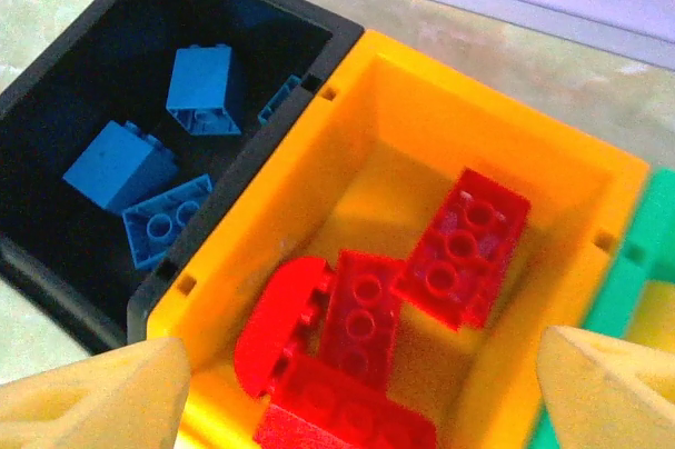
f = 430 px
Would the fingertips end up beyond the orange bin seen at <358, 177> if the gripper moved forward exactly 0.25 m?
Yes.

Is the red lego seen at <455, 271> located left or right of the gripper in the camera view?
Right.

In this image, would the blue lego seen at <123, 166> be right or left of the red lego seen at <455, 271>?
Left.

Within the camera frame, is the blue lego seen at <123, 166> situated up or down from the red lego seen at <455, 271>?
Up.

Could you check if the blue lego seen at <123, 166> is to the left or right of the orange bin seen at <358, 177> in this image?
Left.

When the orange bin seen at <358, 177> is moved to the red lego seen at <455, 271>, is the motion up or down in the image?
Down.

